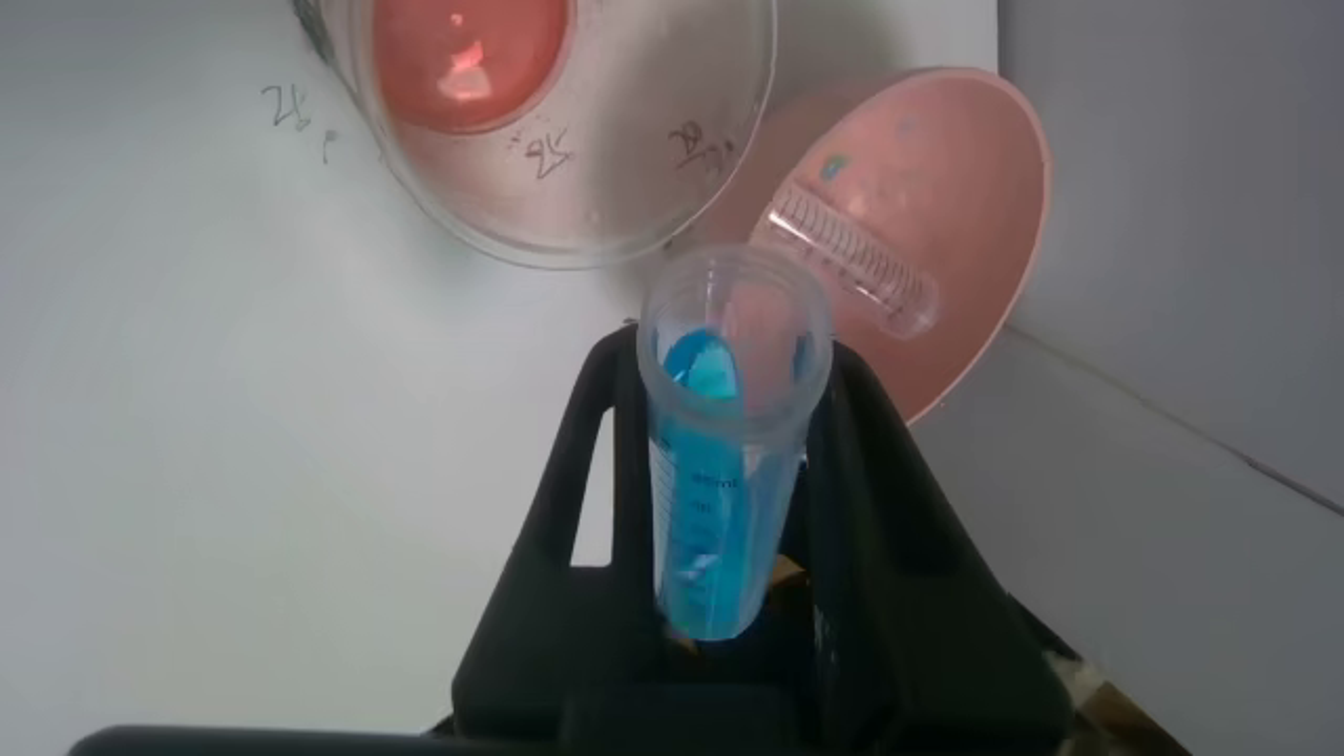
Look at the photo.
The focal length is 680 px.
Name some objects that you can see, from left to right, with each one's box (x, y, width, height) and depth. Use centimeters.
- clear round container: [294, 0, 481, 269], 22.8 cm
- pink cup: [695, 69, 355, 353], 27.1 cm

